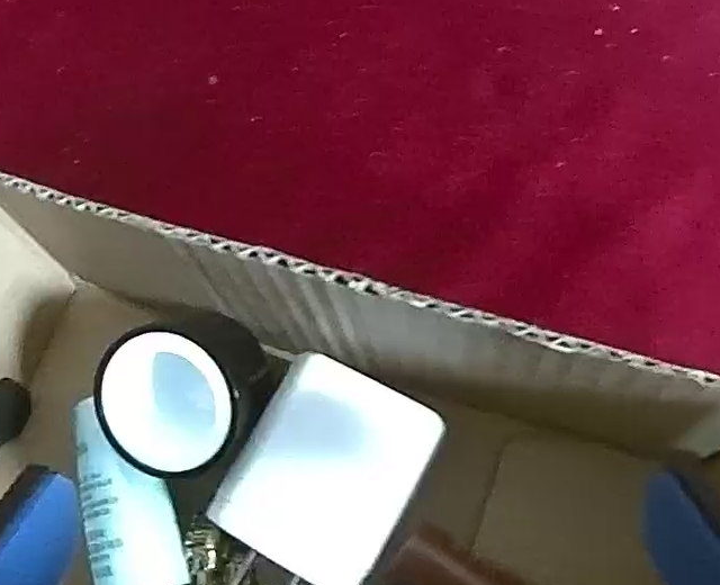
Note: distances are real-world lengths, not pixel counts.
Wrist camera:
distance the point at (489,145) to the point at (465,556) = 13 cm
Euclidean the point at (307,96)–the point at (624,410) = 15 cm
larger camera distance the point at (465,556) or the point at (353,84) = the point at (353,84)
the point at (232,432) camera depth = 16 cm
the point at (624,410) or the point at (489,145) farther away = the point at (489,145)
the point at (414,439) z distance from camera = 16 cm
